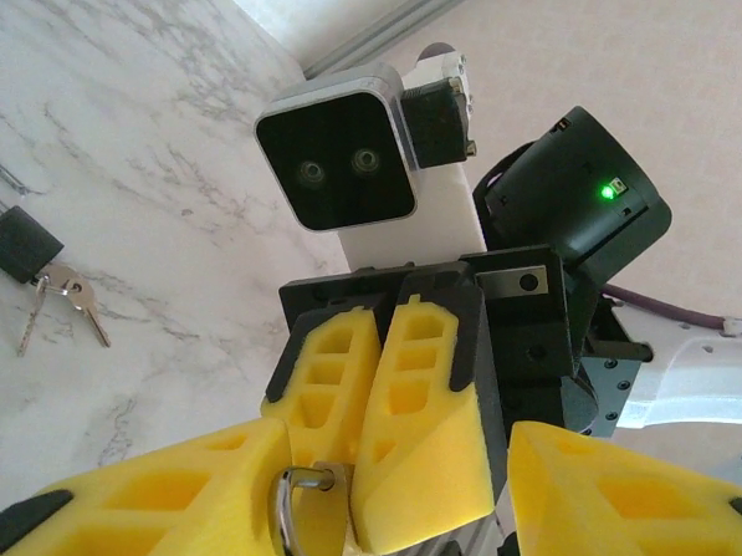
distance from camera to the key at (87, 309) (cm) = 25.3
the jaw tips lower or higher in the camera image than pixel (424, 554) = higher
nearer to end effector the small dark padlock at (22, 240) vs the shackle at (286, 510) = shackle
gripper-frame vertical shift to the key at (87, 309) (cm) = 5.9 down
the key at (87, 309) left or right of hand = left
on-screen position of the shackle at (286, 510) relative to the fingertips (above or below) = below
